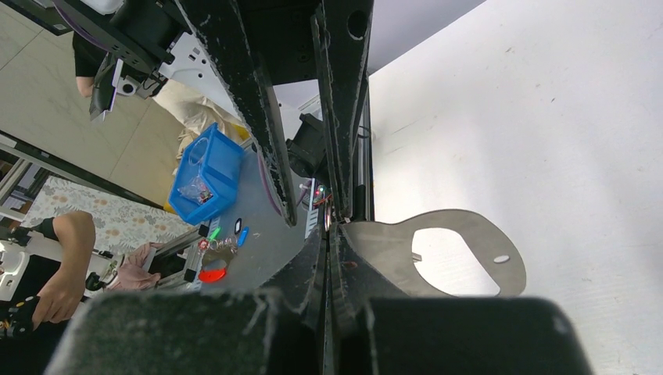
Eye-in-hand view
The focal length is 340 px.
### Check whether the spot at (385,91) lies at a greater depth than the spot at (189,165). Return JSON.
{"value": false}

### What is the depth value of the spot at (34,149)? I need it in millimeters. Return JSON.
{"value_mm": 2140}

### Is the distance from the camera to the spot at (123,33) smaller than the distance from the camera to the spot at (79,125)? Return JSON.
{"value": true}

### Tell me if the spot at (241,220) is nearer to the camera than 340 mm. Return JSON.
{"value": false}

